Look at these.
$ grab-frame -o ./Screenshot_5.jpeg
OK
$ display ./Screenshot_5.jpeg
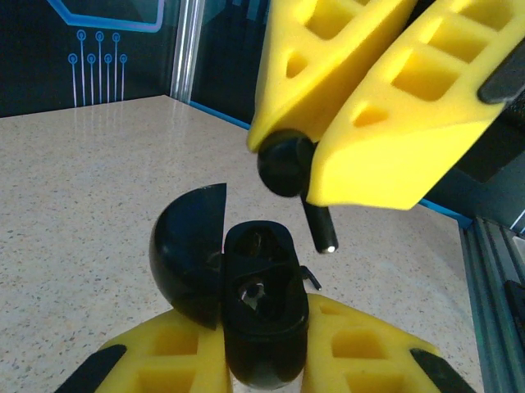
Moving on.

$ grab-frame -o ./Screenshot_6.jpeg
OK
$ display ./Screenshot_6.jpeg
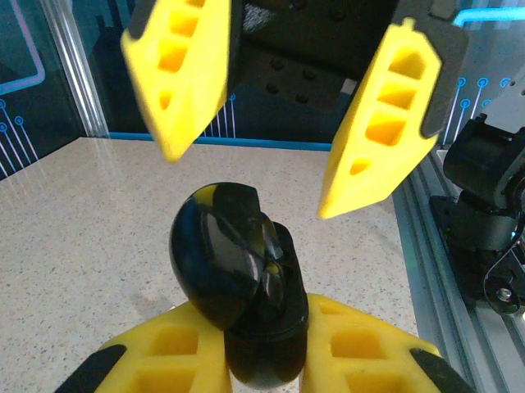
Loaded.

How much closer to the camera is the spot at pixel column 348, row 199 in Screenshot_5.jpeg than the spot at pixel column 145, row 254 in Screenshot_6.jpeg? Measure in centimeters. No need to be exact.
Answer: 33 centimetres
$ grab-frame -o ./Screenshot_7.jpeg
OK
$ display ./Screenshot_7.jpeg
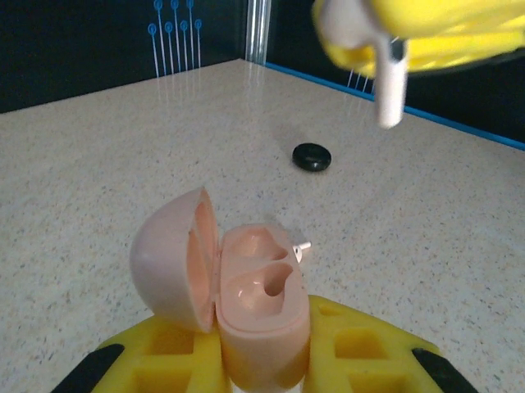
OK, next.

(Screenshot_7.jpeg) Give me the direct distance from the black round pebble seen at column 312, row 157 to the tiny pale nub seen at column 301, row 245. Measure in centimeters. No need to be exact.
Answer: 14 centimetres
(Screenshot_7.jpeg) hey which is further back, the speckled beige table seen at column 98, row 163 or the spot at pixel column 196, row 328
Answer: the speckled beige table seen at column 98, row 163
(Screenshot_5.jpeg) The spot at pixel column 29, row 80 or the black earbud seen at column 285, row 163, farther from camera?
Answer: the spot at pixel column 29, row 80
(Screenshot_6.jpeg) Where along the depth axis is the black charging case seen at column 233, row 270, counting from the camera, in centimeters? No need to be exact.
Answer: 6 centimetres
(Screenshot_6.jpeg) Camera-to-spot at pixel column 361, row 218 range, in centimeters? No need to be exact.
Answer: 45 centimetres
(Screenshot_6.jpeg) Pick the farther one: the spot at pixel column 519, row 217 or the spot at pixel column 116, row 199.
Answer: the spot at pixel column 116, row 199
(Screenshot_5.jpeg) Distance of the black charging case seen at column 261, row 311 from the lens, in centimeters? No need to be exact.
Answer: 7 centimetres
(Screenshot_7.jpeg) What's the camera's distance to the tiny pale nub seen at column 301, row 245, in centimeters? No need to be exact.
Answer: 29 centimetres
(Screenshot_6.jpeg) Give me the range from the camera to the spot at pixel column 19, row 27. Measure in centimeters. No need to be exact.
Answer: 61 centimetres
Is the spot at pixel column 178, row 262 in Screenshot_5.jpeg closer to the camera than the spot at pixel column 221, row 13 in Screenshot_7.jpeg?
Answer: yes
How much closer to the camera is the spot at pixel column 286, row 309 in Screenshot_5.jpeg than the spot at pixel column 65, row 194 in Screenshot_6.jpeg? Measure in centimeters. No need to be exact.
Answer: 47 centimetres
